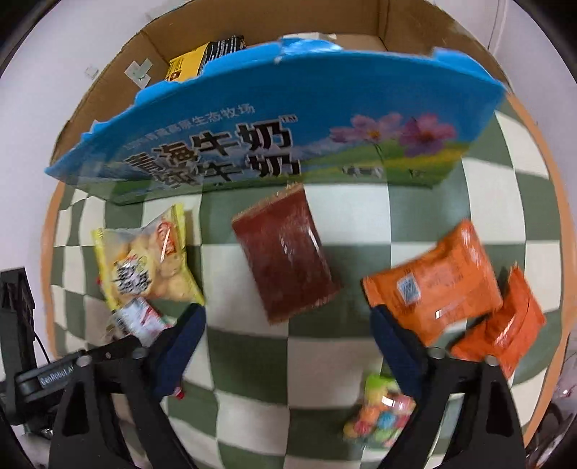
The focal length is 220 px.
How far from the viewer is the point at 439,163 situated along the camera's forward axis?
0.385ft

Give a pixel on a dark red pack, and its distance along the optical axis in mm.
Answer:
[284, 256], 163 mm

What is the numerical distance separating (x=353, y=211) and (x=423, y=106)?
9.9 centimetres

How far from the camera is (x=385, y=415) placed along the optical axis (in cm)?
12.8

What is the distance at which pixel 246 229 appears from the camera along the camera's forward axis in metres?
0.170

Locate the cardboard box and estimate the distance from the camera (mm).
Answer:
[273, 144], 118 mm

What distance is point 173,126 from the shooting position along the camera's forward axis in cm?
9.4

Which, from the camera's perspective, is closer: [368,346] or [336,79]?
[336,79]

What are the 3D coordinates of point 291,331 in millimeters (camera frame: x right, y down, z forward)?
(4, 70, 165)

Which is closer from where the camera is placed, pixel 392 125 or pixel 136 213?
pixel 392 125

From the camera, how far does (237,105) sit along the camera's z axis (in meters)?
0.085

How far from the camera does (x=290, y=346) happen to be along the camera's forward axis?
0.539 ft

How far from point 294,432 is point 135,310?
8.27 inches

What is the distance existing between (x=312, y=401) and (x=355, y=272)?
4.68 inches

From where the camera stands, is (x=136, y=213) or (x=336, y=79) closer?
(x=336, y=79)

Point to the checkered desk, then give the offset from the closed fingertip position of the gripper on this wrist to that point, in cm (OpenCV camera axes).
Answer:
[360,224], offset (5.4, -5.0, 3.1)

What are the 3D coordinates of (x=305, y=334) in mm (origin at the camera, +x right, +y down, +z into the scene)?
(15, 72, 162)

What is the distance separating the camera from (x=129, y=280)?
0.184 metres

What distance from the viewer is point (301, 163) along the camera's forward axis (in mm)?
140

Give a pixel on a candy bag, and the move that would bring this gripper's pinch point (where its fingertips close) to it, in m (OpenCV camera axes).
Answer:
[379,414], offset (0.075, 0.106, 0.001)

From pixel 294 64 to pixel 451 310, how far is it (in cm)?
17.8
